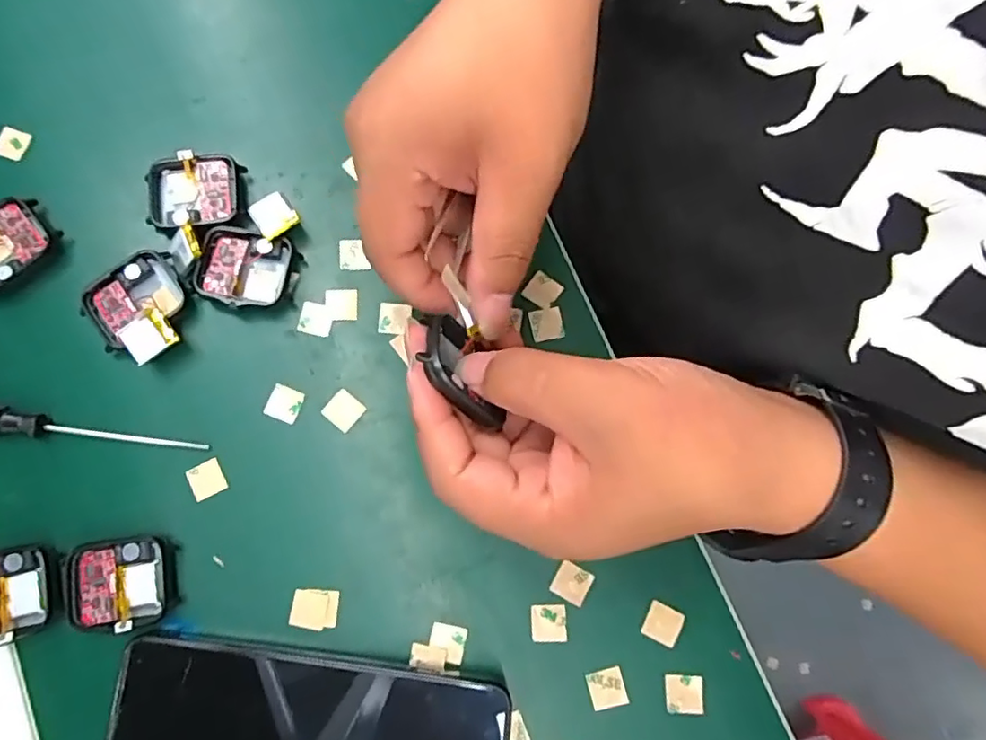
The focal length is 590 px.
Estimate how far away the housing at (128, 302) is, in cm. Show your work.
Edges: (102, 335), (181, 282)
Real span ≈ 4.5 cm
Span in pixels = √((181 - 102)² + (335 - 282)²) = 95 px
Distance = focal length × real span / span in pixels = 590 × 4.5 / 95 = 27.9 cm
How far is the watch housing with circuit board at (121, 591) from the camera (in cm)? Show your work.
Edges: (65, 585), (177, 585)
Real span ≈ 4.9 cm
Span in pixels = 177 - 65 = 112 px
Distance = focal length × real span / span in pixels = 590 × 4.9 / 112 = 25.8 cm
